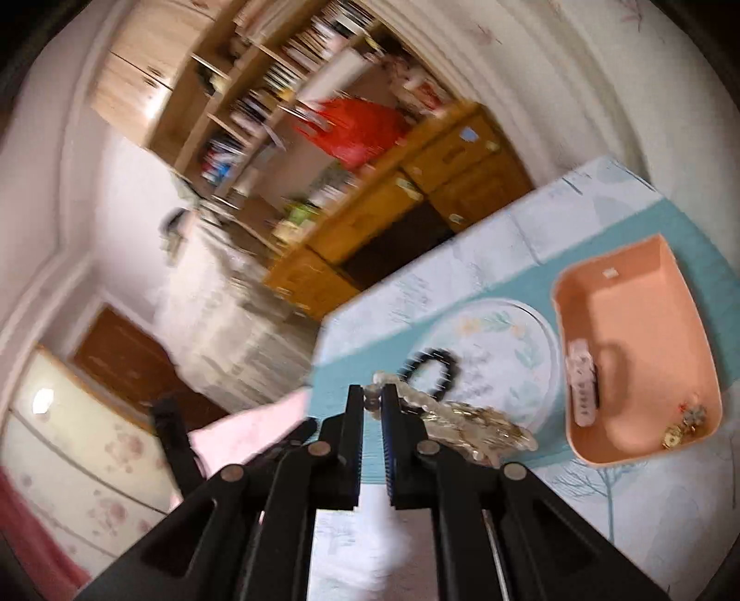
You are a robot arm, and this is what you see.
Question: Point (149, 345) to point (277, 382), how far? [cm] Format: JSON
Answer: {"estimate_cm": 220.0}

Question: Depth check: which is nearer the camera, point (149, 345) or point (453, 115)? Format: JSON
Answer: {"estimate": "point (453, 115)"}

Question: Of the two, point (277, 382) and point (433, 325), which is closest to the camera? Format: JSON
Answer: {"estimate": "point (433, 325)"}

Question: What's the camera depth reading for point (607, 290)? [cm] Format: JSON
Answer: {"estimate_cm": 21.0}

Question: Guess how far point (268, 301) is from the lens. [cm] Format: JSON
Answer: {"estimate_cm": 140.6}

